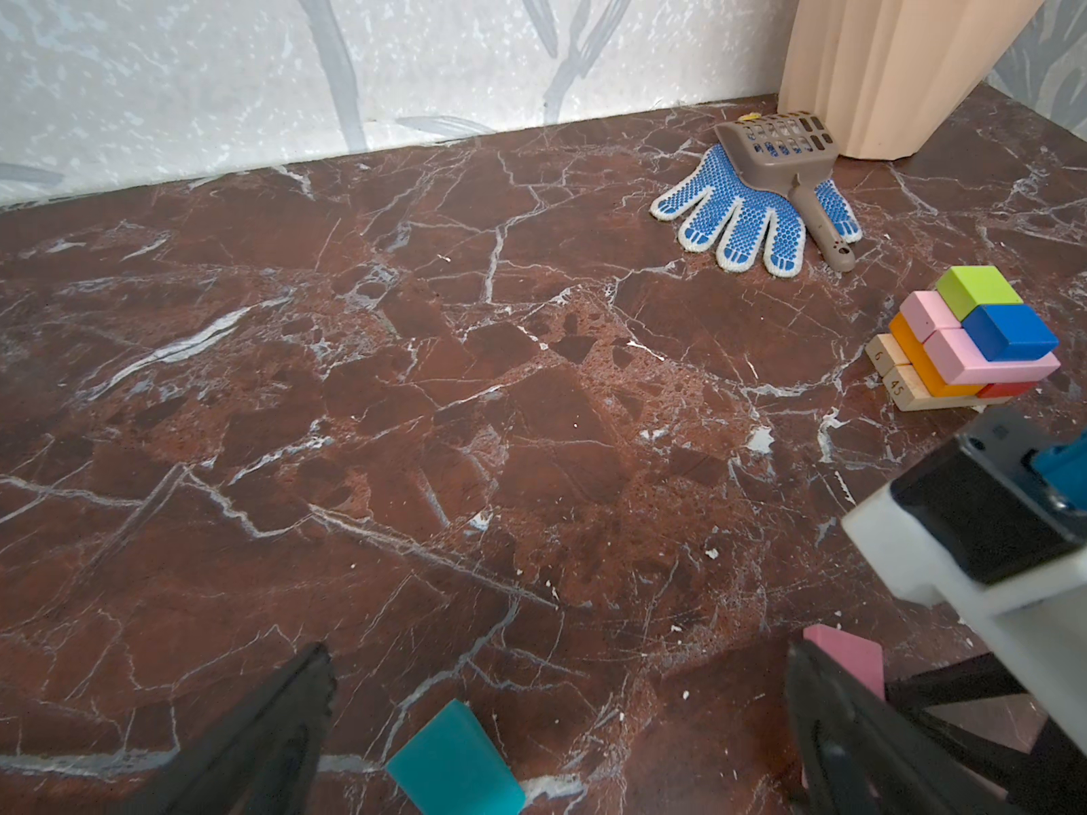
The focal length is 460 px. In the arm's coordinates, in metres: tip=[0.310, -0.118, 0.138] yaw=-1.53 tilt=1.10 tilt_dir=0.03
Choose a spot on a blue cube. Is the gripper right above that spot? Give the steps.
Blue cube: at (1009, 332)
Going straight down, the gripper lands at: (542, 719)
Offset right in the image: about 0.257 m
Offset up in the image: about 0.165 m
Image right, in the arm's axes = (cos(yaw), sin(yaw)) = (cos(-1.53), sin(-1.53)) = (0.041, -0.999)
Image up, in the arm's axes = (-sin(yaw), cos(yaw)) = (0.999, 0.041)
Move = offset right * image right + offset up * image up = 0.257 * (0.041, -0.999) + 0.165 * (0.999, 0.041) = (0.175, -0.250) m
Goal = tip + move = (0.310, -0.118) + (0.175, -0.250) = (0.485, -0.368) m
Length of the move = sqrt(0.175^2 + (-0.250)^2) = 0.305 m
Lined up (within 0.02 m)? 0.305 >= 0.02, so no
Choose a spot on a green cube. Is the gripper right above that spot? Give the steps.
Green cube: at (969, 286)
Going straight down, the gripper lands at: (542, 719)
Offset right in the image: about 0.252 m
Offset up in the image: about 0.199 m
Image right, in the arm's axes = (cos(yaw), sin(yaw)) = (cos(-1.53), sin(-1.53)) = (0.041, -0.999)
Image up, in the arm's axes = (-sin(yaw), cos(yaw)) = (0.999, 0.041)
Move = offset right * image right + offset up * image up = 0.252 * (0.041, -0.999) + 0.199 * (0.999, 0.041) = (0.209, -0.244) m
Goal = tip + move = (0.310, -0.118) + (0.209, -0.244) = (0.519, -0.362) m
Length of the move = sqrt(0.209^2 + (-0.244)^2) = 0.321 m
Lined up (within 0.02 m)? 0.321 >= 0.02, so no
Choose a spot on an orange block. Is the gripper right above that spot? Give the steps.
Orange block: at (905, 337)
Going straight down, the gripper lands at: (542, 719)
Offset right in the image: about 0.235 m
Offset up in the image: about 0.194 m
Image right, in the arm's axes = (cos(yaw), sin(yaw)) = (cos(-1.53), sin(-1.53)) = (0.041, -0.999)
Image up, in the arm's axes = (-sin(yaw), cos(yaw)) = (0.999, 0.041)
Move = offset right * image right + offset up * image up = 0.235 * (0.041, -0.999) + 0.194 * (0.999, 0.041) = (0.203, -0.227) m
Goal = tip + move = (0.310, -0.118) + (0.203, -0.227) = (0.513, -0.345) m
Length of the move = sqrt(0.203^2 + (-0.227)^2) = 0.305 m
Lined up (within 0.02 m)? 0.305 >= 0.02, so no
